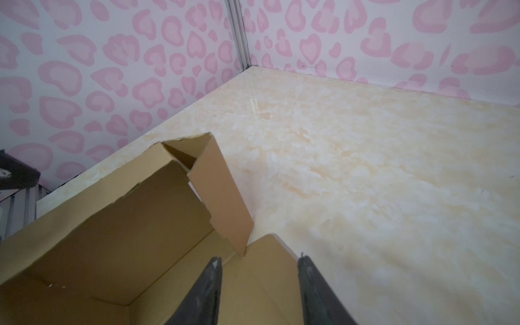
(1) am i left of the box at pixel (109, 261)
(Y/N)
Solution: N
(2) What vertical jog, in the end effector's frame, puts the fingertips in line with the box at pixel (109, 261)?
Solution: 8.2 cm down
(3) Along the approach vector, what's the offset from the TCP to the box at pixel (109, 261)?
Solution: 6.3 cm
